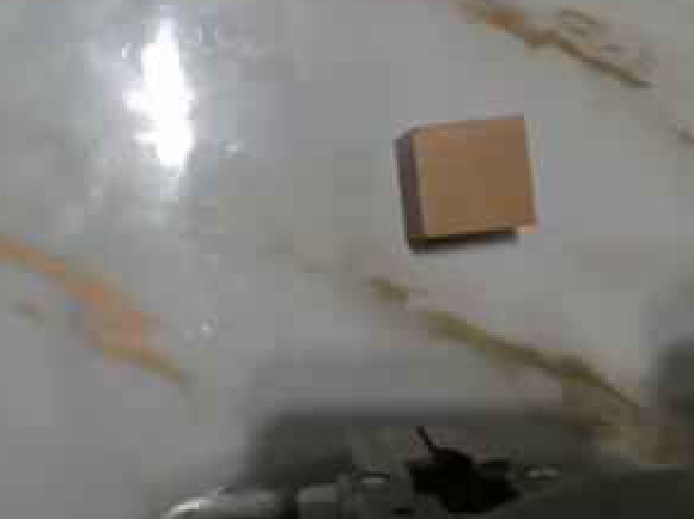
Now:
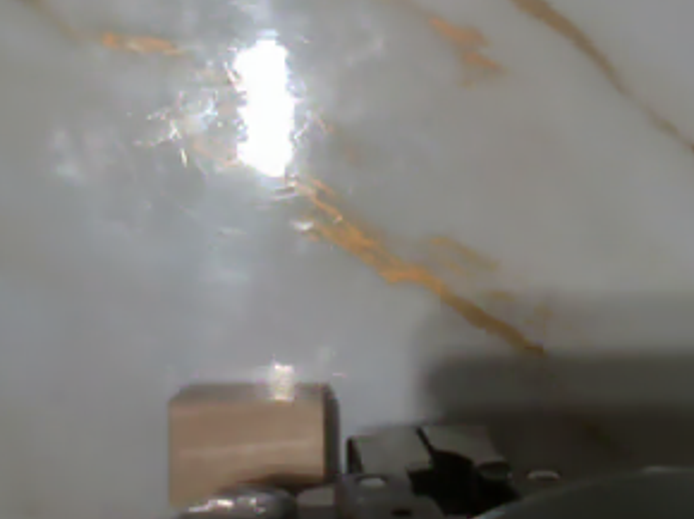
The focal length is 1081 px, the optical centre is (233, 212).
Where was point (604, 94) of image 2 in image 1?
out of view
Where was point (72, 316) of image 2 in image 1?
[298, 99]
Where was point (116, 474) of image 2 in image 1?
[345, 213]
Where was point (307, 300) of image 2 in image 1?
[473, 66]
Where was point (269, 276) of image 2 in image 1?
[443, 52]
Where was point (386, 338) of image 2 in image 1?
[534, 88]
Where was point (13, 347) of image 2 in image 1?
[254, 127]
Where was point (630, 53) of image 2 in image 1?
out of view
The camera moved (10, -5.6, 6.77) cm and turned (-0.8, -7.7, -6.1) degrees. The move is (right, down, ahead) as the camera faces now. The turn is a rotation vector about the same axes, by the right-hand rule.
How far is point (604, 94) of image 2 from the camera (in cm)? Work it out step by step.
In image 1: out of view, so can't triangulate
Estimated depth ~ 23.0 cm
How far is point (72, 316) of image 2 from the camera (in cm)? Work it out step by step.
In image 1: (298, 99)
Lens distortion: small
With the camera's turn undone = (298, 99) rotated by (0.8, 7.7, 6.1) degrees = (459, 97)
Shift in x = 459 - 72 = 387 px
Pixels from centre = 459 - 233 = 226 px
Depth = (focal length * move right - pixels from centre * move ahead) / shift = (1081 * 10 - 226 * 6.77) / 387 = (10810 - 1530.02) / 387 = 9279.98 / 387 = 24.0 cm
